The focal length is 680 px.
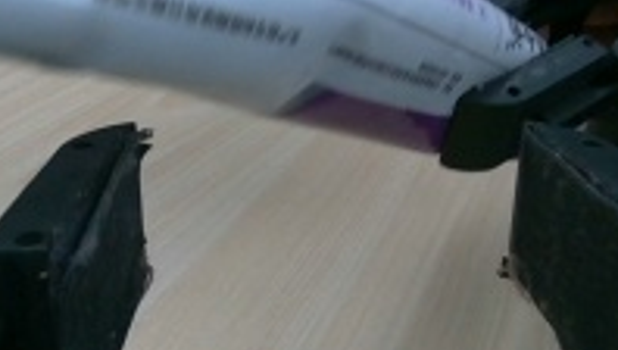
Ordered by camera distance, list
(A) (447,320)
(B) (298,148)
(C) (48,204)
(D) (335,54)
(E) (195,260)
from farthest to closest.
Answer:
(B) (298,148) > (A) (447,320) > (E) (195,260) > (D) (335,54) > (C) (48,204)

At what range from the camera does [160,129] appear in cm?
30.4

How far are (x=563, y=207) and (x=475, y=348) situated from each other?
0.214 metres

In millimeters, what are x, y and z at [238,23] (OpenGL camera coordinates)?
(-10, 23, -99)

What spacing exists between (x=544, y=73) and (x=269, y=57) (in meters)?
0.072

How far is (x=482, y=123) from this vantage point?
145 mm

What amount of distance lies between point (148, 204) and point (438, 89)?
0.529 feet

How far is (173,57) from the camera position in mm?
97

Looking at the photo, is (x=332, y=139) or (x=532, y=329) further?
(x=332, y=139)

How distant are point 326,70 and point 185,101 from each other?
0.729ft

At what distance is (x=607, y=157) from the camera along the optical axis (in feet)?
0.278

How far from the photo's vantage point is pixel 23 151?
0.262 metres

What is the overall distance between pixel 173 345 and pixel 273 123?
14.6 centimetres

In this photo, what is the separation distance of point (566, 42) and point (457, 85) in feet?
0.112

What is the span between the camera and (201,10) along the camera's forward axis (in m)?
0.094

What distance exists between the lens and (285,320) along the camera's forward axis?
0.255 m

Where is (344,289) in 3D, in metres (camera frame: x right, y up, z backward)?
(0.014, -0.046, -0.279)

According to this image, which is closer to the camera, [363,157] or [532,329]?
[532,329]

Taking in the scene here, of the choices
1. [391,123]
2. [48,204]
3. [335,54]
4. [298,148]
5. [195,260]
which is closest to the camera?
[48,204]

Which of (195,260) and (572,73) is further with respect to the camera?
(195,260)

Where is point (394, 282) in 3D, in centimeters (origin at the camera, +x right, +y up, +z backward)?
(3.6, -4.5, -29.4)

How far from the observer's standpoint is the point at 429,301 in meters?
0.294

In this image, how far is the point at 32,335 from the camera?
0.067m
